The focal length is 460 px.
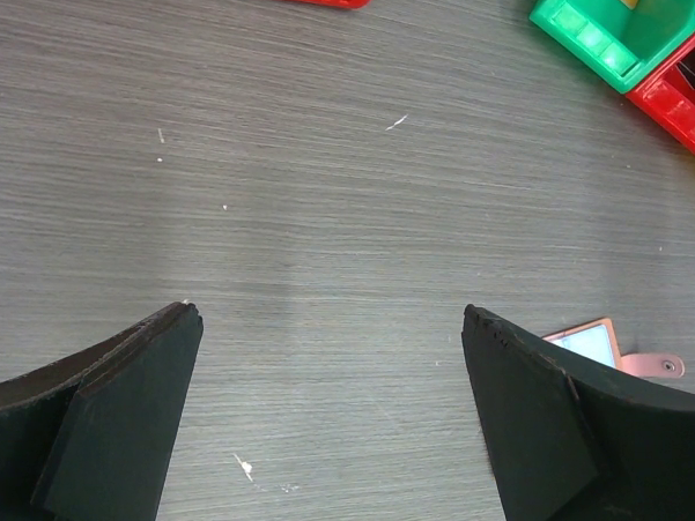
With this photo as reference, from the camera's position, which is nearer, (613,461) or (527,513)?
(613,461)

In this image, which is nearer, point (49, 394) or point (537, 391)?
point (49, 394)

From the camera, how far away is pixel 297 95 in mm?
353

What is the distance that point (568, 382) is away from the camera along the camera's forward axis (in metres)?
0.084

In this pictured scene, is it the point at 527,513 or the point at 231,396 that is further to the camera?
the point at 231,396

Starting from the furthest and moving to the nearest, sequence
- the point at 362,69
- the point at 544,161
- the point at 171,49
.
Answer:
1. the point at 544,161
2. the point at 362,69
3. the point at 171,49

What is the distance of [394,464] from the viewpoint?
1.170ft

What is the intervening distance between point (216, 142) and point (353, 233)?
12.3 cm

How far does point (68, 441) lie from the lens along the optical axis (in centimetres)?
7.6

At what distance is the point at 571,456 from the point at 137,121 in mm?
327

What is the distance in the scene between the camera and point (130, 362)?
9.8cm

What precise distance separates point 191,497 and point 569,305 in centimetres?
35.3

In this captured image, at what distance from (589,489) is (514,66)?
42.3 centimetres

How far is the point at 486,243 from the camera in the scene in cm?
39.7

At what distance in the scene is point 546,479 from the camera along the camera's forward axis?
9.3 centimetres

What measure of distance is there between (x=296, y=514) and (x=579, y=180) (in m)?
0.384

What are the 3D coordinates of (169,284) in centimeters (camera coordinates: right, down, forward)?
(-12.4, 1.7, 31.3)

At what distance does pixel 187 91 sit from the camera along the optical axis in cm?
32.6

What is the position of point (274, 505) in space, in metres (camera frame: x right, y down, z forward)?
(-0.053, 0.177, 0.325)

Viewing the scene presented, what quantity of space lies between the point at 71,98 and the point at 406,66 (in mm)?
258

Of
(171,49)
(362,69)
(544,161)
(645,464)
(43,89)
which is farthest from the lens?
(544,161)

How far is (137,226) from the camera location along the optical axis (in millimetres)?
309

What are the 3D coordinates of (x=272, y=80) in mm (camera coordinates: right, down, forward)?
(-58, -139, 347)
